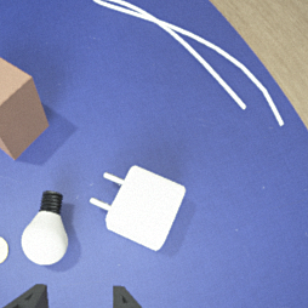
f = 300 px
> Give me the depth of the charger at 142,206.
Close to 17.2 centimeters.
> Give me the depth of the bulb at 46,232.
Close to 15.7 centimeters.
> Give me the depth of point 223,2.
Close to 183.0 centimeters.
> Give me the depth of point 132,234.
Close to 17.0 centimeters.
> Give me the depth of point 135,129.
Close to 22.6 centimeters.
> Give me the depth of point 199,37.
Close to 28.6 centimeters.
